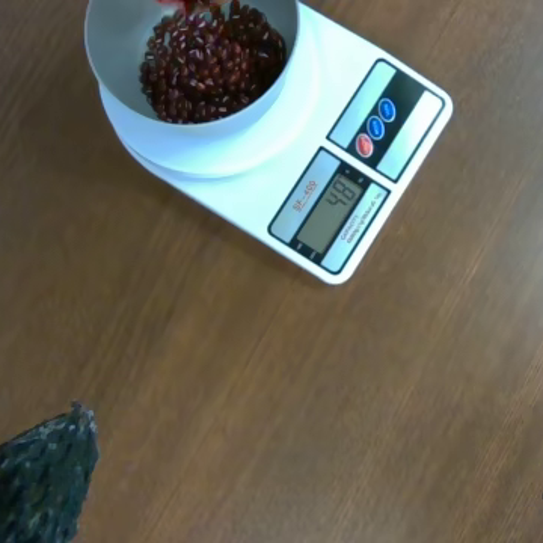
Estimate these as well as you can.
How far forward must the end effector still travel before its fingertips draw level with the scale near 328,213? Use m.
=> ~0.237 m
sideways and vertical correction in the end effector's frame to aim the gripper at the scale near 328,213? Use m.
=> left 0.002 m, down 0.035 m
